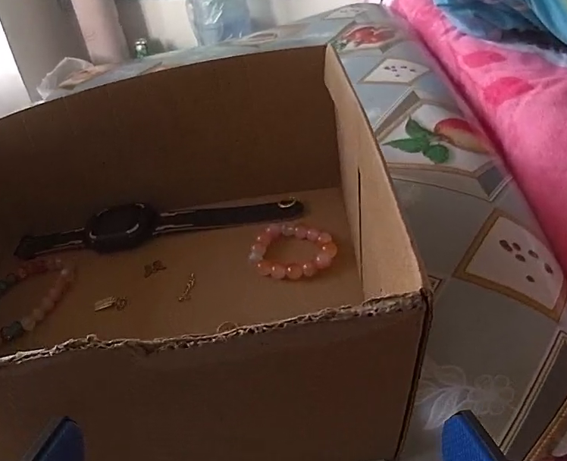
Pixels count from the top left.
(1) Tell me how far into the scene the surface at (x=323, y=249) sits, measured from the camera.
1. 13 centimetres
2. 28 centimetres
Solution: 2
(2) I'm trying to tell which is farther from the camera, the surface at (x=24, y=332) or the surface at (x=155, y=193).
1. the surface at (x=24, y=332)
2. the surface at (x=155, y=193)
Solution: 2
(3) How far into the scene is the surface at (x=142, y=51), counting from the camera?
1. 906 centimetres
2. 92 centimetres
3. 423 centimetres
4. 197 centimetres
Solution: 4
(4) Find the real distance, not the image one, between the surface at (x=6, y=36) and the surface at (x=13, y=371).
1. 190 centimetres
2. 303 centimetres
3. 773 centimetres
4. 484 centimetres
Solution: 1
